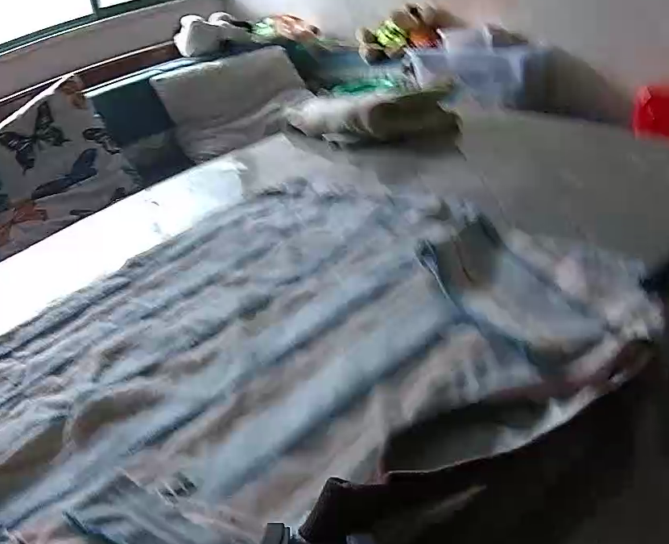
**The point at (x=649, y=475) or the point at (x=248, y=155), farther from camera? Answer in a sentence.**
Ranking the point at (x=649, y=475) and the point at (x=248, y=155) by depth, the farther comes out as the point at (x=248, y=155).

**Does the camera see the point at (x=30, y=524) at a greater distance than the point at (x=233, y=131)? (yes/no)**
No

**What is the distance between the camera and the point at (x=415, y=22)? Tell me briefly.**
The point at (x=415, y=22) sits 215 centimeters from the camera.

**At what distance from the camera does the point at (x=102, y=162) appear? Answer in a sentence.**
Seen from the camera, the point at (x=102, y=162) lies at a depth of 193 centimeters.

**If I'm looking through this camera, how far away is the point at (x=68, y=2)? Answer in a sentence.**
From where the picture was taken, the point at (x=68, y=2) is about 258 centimeters away.

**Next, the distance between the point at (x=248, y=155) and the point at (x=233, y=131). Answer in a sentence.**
The actual distance between the point at (x=248, y=155) and the point at (x=233, y=131) is close to 149 centimeters.

